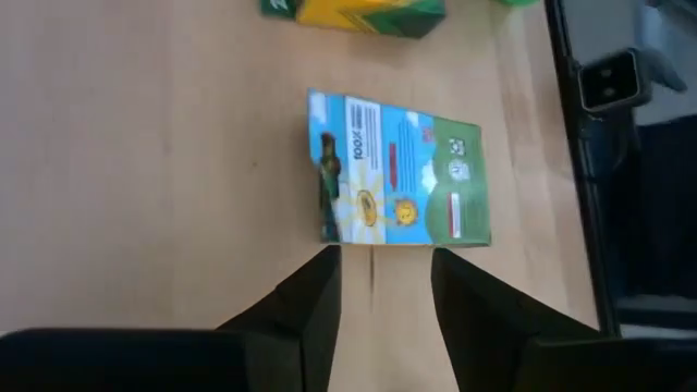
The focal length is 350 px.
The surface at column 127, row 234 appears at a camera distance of 127mm.
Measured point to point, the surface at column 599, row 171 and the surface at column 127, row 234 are 368mm apart.
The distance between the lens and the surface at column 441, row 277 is 96mm.
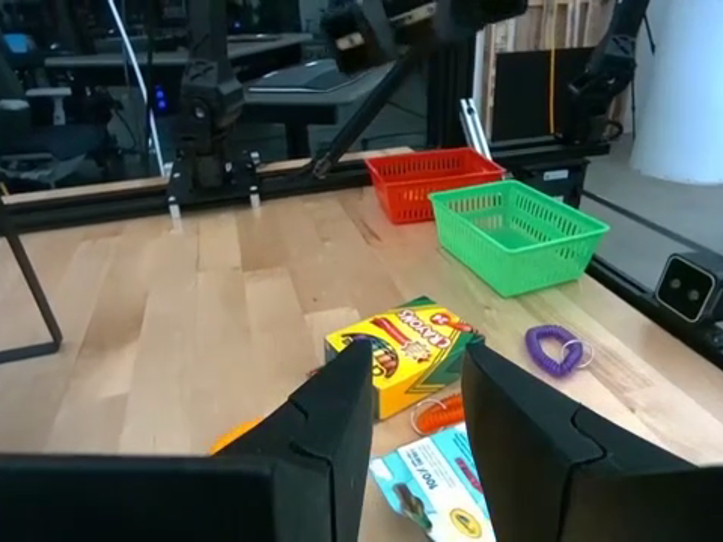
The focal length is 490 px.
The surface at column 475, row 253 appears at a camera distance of 484mm.
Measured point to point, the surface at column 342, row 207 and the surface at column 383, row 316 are 315mm apart.
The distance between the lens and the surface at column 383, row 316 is 388mm.
